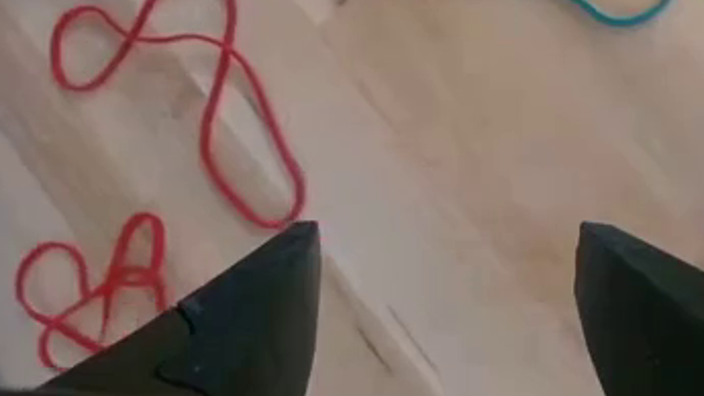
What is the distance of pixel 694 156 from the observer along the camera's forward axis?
183 mm

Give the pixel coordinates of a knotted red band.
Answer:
(92, 294)

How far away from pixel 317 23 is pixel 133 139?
0.268 ft

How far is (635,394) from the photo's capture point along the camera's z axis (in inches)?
3.60

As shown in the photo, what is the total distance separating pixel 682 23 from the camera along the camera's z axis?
0.184 meters

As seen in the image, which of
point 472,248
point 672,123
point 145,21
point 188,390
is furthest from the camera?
point 145,21

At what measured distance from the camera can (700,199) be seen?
0.599 feet

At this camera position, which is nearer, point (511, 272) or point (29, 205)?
point (511, 272)

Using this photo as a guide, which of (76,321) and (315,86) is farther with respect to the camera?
(76,321)

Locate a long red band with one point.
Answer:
(229, 50)

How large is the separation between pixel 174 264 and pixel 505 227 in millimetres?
117

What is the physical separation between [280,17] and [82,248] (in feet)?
0.372

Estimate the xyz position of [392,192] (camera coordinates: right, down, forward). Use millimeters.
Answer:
(13, -2, 214)

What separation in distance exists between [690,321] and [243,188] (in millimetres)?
176

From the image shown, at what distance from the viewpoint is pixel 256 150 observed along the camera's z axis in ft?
0.759

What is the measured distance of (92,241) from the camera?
254 millimetres

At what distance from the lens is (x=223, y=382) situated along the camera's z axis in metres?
0.064

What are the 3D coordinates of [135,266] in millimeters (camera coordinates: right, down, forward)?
(-77, 24, 247)

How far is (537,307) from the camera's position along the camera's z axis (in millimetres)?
199
